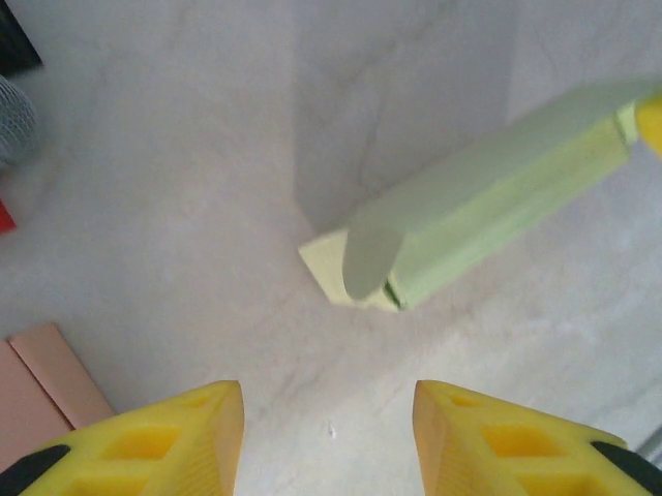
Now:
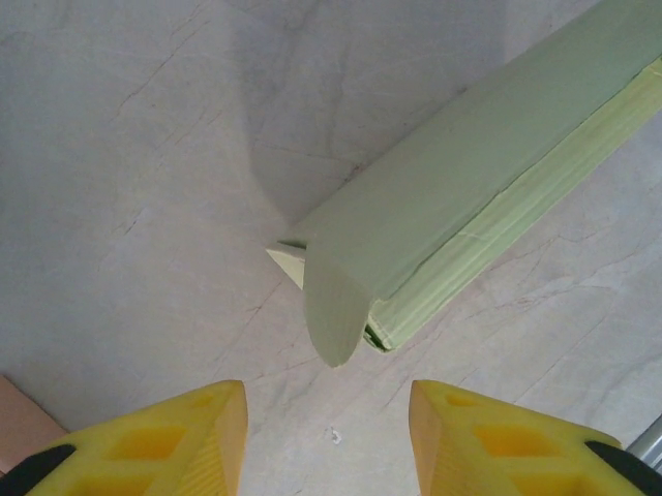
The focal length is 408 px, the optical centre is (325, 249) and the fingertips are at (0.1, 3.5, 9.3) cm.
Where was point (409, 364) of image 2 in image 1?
[403, 375]
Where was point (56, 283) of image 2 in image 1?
[114, 251]
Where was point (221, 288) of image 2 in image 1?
[254, 279]
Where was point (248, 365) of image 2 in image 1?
[265, 351]
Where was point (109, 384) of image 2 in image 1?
[141, 348]
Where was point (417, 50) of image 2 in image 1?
[438, 111]
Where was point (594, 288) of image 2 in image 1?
[568, 333]
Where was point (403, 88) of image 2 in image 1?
[424, 139]
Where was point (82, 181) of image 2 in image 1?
[156, 170]
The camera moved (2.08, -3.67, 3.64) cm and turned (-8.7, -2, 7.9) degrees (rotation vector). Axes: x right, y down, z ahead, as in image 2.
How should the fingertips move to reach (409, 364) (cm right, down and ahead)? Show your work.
In image 1: (403, 375)
Lens distortion: small
Without the rotation = (403, 375) rotated by (8.7, 2, -7.9) degrees = (427, 298)
Disparity in y = 298 - 364 = -66 px
Pixels from centre = 298 - 249 = 49 px
Depth = (focal length · move down - pixels from centre · move ahead) / disparity = (408 · (-3.67) - 49 · 3.64) / (-66) = (-1497.36 - 178.36) / (-66) = -1675.72 / (-66) = 25.4 cm
Right of the camera = (x - centre x) · depth / focal length = (409 - 325) · 25.4 / 408 = 5.2 cm
Down from the camera = (y - centre y) · depth / focal length = (364 - 249) · 25.4 / 408 = 7.2 cm
From the fingertips = (right, down, depth) - fingertips = (5.2, 7.2, 25.4) - (0.1, 3.5, 9.3) = (5.1, 3.7, 16.1) cm
Would the fingertips close on that exact spot? no
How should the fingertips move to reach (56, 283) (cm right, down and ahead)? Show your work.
In image 1: (114, 251)
Lens distortion: small
Without the rotation = (114, 251) rotated by (8.7, 2, -7.9) degrees = (129, 217)
Disparity in x = 129 - 56 = 73 px
Pixels from centre = 129 - 325 = -196 px
Depth = (focal length · move right - pixels from centre · move ahead) / disparity = (408 · 2.08 - (-196) · 3.64) / 73 = (848.64 - (-713.44)) / 73 = 1562.08 / 73 = 21.4 cm
Right of the camera ≈ -14.3 cm
Down from the camera ≈ 1.8 cm
From the fingertips = (right, down, depth) - fingertips = (-14.3, 1.8, 21.4) - (0.1, 3.5, 9.3) = (-14.4, -1.7, 12.1) cm
Would the fingertips close on that exact spot? no
